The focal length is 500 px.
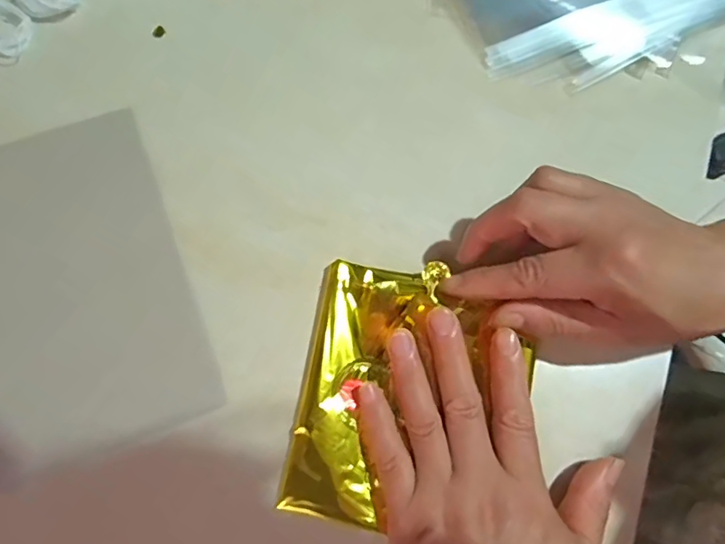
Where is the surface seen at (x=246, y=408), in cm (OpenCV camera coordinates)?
(-6.0, 7.1, 26.2)

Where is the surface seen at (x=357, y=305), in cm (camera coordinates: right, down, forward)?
(-0.3, 1.8, 27.6)

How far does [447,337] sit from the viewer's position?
25.6 centimetres

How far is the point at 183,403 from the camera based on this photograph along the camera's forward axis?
10.32 inches

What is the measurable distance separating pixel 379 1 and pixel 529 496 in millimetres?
318

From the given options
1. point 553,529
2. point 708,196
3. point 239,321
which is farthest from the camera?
point 708,196

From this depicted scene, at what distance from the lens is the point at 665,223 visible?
0.252 m

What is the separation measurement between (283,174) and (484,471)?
0.634 ft

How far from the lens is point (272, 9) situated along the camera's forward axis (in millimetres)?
330

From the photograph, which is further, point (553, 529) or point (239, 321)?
point (239, 321)

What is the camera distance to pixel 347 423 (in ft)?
0.859

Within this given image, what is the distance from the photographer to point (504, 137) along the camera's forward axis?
32.1 centimetres

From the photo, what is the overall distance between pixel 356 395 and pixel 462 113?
0.188 meters

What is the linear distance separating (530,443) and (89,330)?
246mm

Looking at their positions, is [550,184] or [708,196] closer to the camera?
[550,184]

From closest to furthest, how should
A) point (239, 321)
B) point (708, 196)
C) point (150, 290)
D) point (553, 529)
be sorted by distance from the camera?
point (553, 529) → point (239, 321) → point (150, 290) → point (708, 196)

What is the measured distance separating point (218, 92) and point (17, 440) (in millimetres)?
223

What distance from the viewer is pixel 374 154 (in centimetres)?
30.6

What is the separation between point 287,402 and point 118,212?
0.164 meters

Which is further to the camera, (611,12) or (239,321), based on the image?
(611,12)

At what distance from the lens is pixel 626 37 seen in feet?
1.109

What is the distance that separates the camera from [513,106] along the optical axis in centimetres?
32.9

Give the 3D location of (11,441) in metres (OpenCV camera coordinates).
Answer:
(-0.174, 0.084, 0.245)
